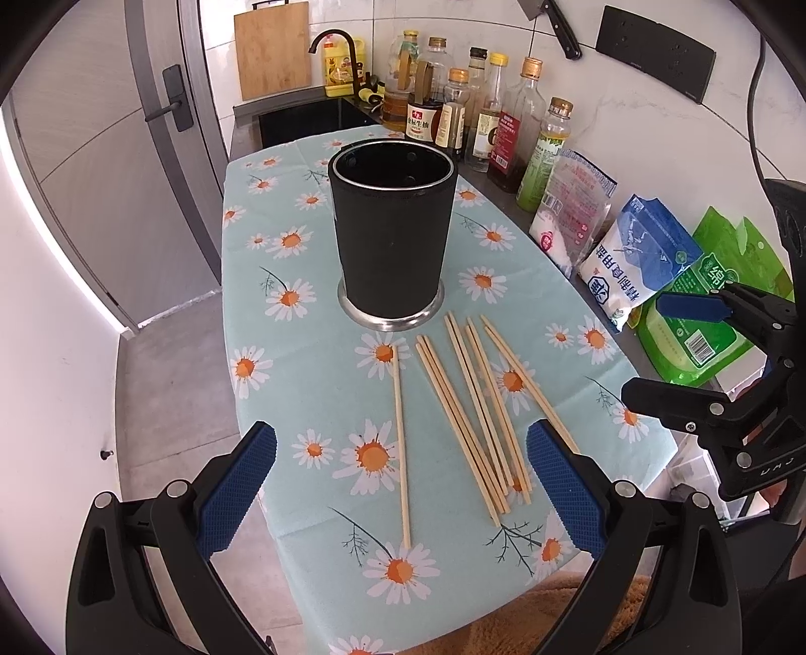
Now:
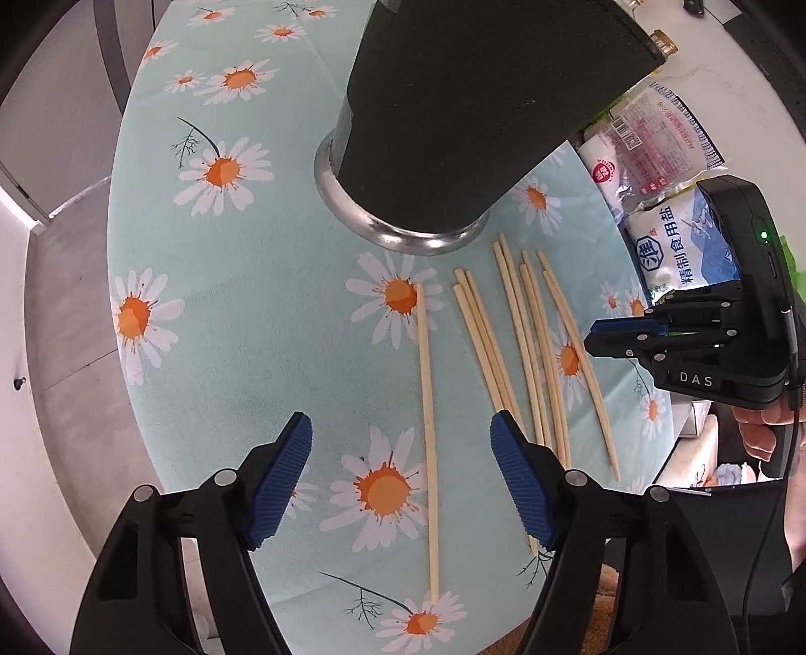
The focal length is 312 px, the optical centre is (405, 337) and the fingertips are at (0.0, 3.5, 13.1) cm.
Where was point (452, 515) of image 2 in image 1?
[418, 478]
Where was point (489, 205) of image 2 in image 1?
[435, 295]
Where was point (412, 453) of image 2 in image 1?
[390, 435]
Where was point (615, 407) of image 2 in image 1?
[573, 413]
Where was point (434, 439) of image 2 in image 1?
[403, 428]
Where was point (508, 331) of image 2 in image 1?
[454, 366]
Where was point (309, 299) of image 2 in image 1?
[337, 358]
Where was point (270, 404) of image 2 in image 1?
[315, 407]
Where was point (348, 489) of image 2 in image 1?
[351, 453]
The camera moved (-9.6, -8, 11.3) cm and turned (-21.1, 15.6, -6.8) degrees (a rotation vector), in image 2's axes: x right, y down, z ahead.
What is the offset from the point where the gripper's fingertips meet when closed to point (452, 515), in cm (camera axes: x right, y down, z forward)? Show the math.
Match in image 1: (418, 478)
Lens distortion: large, but it has little effect on this depth
Corrected for the turn = (418, 478) rotated by (21.1, -15.6, 6.8) degrees = (324, 352)
Shift in y = 352 - 515 = -163 px
Pixels from centre = 352 - 337 = 15 px
Depth = (focal length * move down - pixels from centre * move ahead) / shift = (312 * (-8) - 15 * 11.3) / (-163) = (-2496 - 169.5) / (-163) = -2665.5 / (-163) = 16.4 cm
Right of the camera ~ 2.9 cm
Down from the camera ~ 10.7 cm
Offset = (right, down, depth) - fingertips = (2.9, 10.7, 16.4) - (0.0, 3.5, 13.1) = (2.9, 7.2, 3.3) cm
Would the fingertips close on that exact spot? no
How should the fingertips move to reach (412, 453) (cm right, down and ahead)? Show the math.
Match in image 1: (390, 435)
Lens distortion: small
Corrected for the turn = (390, 435) rotated by (21.1, -15.6, 6.8) degrees = (298, 311)
Shift in y = 311 - 453 = -142 px
Pixels from centre = 311 - 337 = -26 px
Depth = (focal length * move down - pixels from centre * move ahead) / shift = (312 * (-8) - (-26) * 11.3) / (-142) = (-2496 - (-293.8)) / (-142) = -2202.2 / (-142) = 15.5 cm
Right of the camera ~ 0.4 cm
Down from the camera ~ 6.1 cm
Offset = (right, down, depth) - fingertips = (0.4, 6.1, 15.5) - (0.0, 3.5, 13.1) = (0.4, 2.6, 2.4) cm
Would the fingertips close on that exact spot? no
